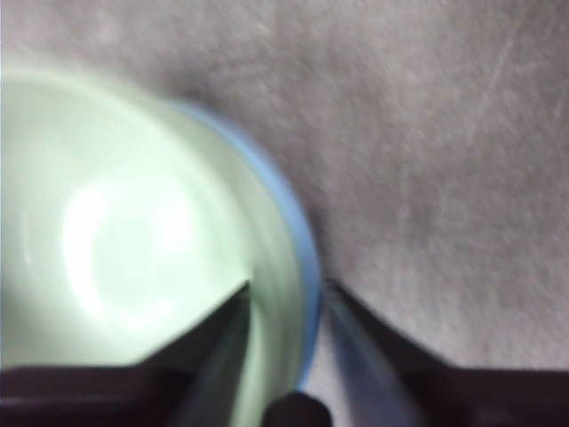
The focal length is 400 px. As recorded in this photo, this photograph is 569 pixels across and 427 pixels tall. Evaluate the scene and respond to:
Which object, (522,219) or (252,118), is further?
(252,118)

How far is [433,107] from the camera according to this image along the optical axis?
16.3 centimetres

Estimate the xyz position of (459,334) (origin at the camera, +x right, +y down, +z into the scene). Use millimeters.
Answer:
(64, 47, 155)

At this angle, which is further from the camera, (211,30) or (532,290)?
(211,30)

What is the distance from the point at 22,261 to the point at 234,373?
11.4cm

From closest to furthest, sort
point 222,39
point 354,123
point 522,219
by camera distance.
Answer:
point 522,219, point 354,123, point 222,39

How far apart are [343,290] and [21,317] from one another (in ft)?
0.418

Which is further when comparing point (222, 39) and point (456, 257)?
point (222, 39)

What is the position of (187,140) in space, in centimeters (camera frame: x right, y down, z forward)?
(-3.4, -2.4, 13.2)

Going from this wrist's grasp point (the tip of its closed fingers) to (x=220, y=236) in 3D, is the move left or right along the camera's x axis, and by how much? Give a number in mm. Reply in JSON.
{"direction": "left", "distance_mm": 27}

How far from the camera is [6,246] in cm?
15.8

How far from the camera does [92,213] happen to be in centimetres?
16.4

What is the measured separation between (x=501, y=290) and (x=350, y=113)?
0.092m

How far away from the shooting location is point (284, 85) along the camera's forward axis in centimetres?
18.4

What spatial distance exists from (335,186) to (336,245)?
26mm

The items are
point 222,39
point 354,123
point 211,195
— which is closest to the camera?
point 211,195

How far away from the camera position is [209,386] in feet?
0.255

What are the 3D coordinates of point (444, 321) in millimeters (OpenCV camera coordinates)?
(60, 43, 157)

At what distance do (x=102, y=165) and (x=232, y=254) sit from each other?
0.206 ft

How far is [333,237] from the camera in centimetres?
17.2

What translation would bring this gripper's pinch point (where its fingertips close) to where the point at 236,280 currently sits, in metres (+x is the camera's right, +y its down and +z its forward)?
(-0.021, 0.000, 0.017)

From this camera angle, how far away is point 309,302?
0.443 ft

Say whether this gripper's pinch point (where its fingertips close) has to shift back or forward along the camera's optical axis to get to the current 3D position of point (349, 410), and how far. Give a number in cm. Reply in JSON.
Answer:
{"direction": "back", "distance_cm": 2.9}

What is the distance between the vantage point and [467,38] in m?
0.161

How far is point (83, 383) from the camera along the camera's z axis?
55mm

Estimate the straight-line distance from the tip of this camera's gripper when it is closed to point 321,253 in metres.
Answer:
0.043

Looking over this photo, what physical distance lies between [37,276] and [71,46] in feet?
0.447
